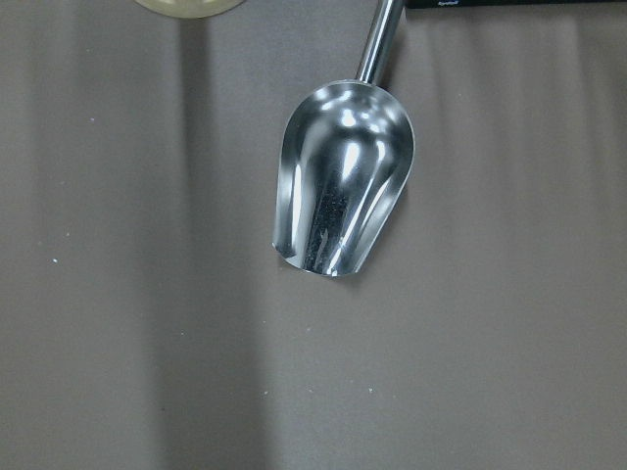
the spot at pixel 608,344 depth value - 364mm.
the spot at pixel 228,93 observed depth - 370mm.
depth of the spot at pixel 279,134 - 370mm.
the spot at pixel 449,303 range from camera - 365mm.
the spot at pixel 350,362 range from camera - 364mm.
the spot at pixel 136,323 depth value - 365mm.
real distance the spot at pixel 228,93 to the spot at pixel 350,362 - 240mm.
